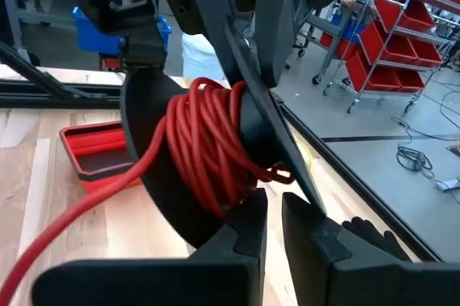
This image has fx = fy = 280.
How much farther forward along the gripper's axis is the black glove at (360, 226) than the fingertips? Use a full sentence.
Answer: In the pointing direction, the distance still to close between the jaws and the black glove at (360, 226) is 28.5 centimetres.
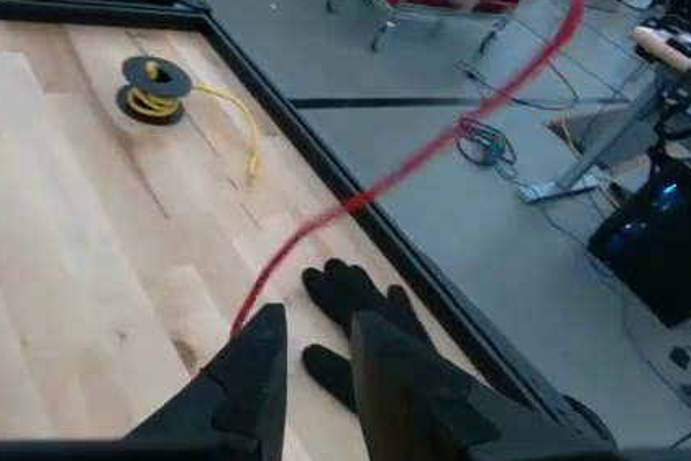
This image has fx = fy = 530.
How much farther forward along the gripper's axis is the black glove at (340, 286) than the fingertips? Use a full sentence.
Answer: In the pointing direction, the distance still to close between the jaws and the black glove at (340, 286) is 28.4 centimetres.
